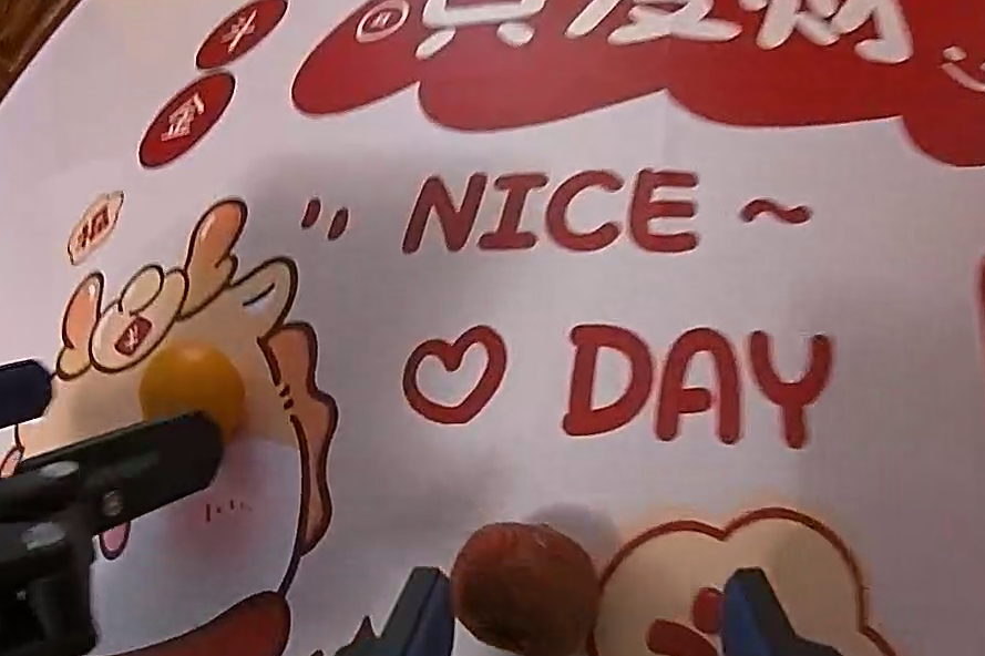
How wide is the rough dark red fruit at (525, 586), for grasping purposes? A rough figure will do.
3 centimeters
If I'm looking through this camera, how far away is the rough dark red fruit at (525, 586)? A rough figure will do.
13 centimeters
